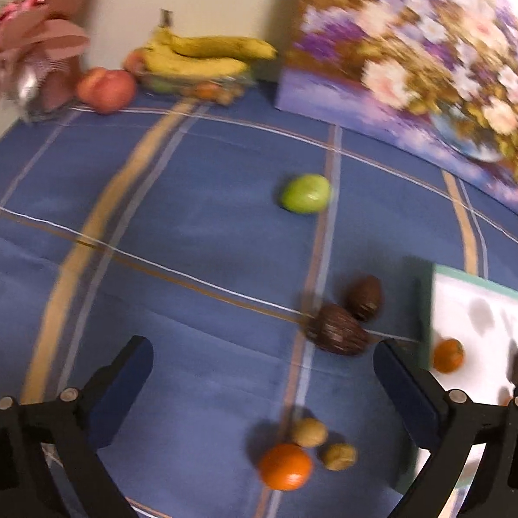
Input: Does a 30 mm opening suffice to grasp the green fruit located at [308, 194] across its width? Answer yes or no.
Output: No
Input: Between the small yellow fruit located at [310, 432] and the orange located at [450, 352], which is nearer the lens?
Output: The small yellow fruit
